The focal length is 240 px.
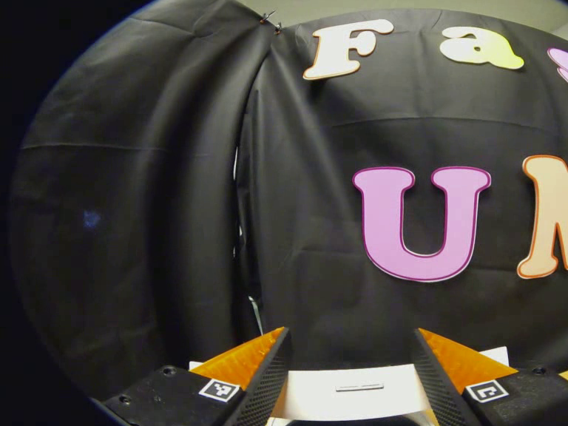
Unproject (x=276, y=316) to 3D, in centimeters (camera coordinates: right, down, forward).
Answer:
(-3.7, 34.1, 63.9)

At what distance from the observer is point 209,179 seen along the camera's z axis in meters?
0.576

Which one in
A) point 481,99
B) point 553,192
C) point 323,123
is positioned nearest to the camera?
point 553,192

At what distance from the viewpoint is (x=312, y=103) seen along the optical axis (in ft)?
2.053

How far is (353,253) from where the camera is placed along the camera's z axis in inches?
22.09

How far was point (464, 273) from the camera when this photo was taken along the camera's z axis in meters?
0.404

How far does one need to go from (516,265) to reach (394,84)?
0.610m

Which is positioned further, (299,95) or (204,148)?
(299,95)

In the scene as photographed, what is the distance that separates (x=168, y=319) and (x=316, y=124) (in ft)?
2.157

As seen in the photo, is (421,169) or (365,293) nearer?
(421,169)

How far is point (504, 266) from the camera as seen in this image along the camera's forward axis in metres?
0.346

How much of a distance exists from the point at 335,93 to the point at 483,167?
1.490 feet

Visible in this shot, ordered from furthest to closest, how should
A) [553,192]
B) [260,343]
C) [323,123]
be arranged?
[323,123], [553,192], [260,343]

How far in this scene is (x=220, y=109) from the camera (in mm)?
591

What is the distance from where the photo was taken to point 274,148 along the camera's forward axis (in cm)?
65.3

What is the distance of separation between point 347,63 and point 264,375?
2.580 ft

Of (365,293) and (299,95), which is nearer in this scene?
(365,293)

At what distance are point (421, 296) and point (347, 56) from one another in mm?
813

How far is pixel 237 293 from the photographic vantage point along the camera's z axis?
0.597 meters

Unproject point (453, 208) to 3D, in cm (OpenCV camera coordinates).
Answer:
(36.7, -1.7, 42.1)

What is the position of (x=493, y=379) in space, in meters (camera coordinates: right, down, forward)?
(0.081, 0.082, 0.045)

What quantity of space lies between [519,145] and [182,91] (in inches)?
31.62

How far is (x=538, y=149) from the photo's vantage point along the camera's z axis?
0.285m
